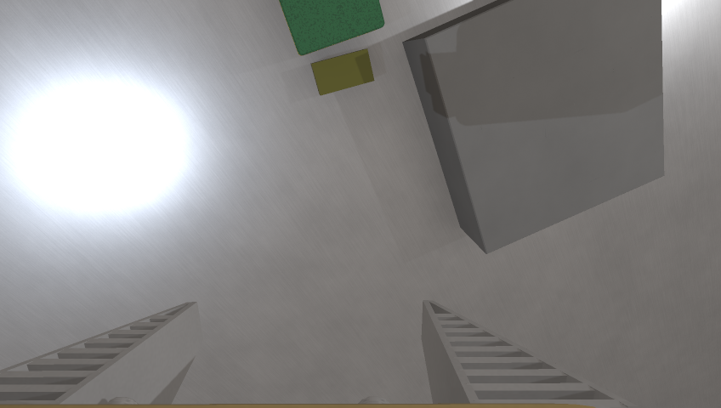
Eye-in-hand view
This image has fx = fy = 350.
| required lateral move for point column 457, row 12 | right |
| jaw tips to the block located at column 343, row 71 forward along the gripper's pointing direction | 179mm |
| fingertips to the box located at column 542, row 109 | 141mm right, 56mm up, 172mm forward |
| pre-approach TCP alignment for point column 154, row 63 | 132mm left, 87mm up |
